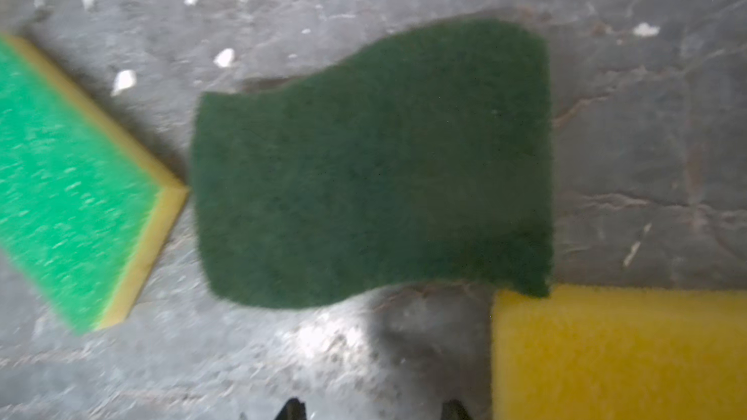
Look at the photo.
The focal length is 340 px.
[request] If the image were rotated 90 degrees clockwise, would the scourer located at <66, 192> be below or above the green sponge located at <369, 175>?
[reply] Above.
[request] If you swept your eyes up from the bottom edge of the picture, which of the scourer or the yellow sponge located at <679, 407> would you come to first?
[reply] The yellow sponge.
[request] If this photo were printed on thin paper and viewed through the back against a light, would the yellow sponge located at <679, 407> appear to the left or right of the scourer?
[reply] Left.
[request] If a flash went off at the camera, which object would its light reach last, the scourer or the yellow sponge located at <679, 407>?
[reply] The scourer.
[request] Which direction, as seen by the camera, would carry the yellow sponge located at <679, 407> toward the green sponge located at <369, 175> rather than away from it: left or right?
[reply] Left.
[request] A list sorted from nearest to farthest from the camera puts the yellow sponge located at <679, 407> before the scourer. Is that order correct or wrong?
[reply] Correct.
